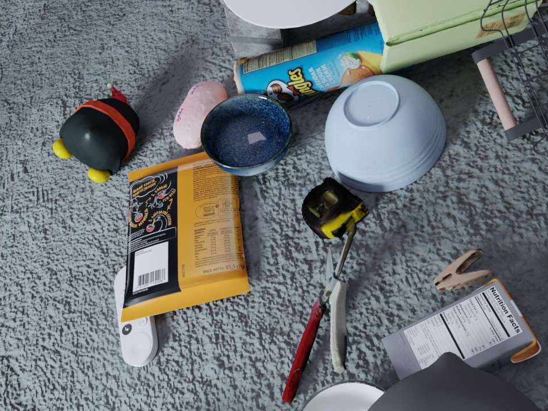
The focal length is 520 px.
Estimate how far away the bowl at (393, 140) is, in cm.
61.8
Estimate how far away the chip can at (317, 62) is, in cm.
69.1
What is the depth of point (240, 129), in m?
0.644
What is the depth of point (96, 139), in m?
0.717
